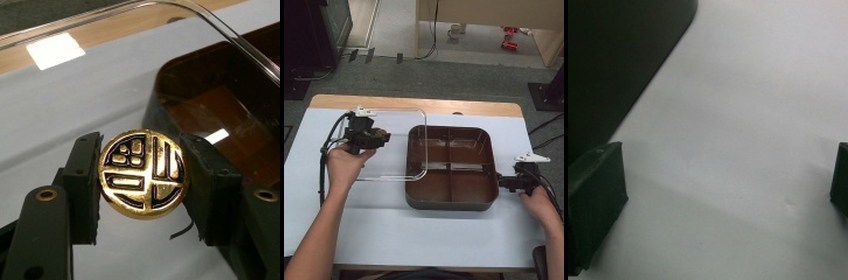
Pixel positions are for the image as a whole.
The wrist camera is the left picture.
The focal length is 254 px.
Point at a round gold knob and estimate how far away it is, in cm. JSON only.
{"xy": [142, 174], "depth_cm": 8.9}
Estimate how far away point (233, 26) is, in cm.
37.2
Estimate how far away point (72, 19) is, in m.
0.365
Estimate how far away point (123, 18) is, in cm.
37.1
